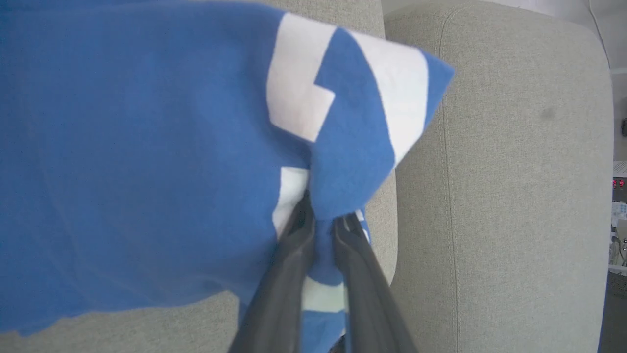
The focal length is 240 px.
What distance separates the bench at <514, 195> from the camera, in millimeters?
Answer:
309mm.
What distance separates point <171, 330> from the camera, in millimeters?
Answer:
150mm.
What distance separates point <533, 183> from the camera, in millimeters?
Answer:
317mm.
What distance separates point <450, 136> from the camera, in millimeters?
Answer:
286mm.
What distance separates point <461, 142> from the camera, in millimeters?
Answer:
289mm.
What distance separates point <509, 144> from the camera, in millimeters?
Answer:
299mm.
